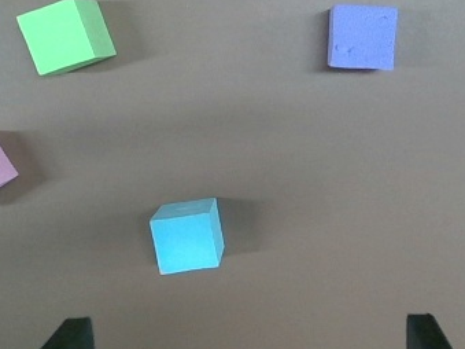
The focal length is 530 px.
<question>Do I correct left or right to get aligned with the light blue block near x=188, y=230? Answer in a sentence.</question>
<answer>Relative to my fingers, the light blue block near x=188, y=230 is on my left.</answer>
<question>wrist camera: gripper needs up or down to point at the green block near x=66, y=33? Answer in a sentence.</question>
<answer>For the jaws to point directly at the green block near x=66, y=33, the camera frame direction is up.</answer>
<question>Tell me if the green block near x=66, y=33 is further right than the fingers. (yes/no)</question>
<answer>no</answer>
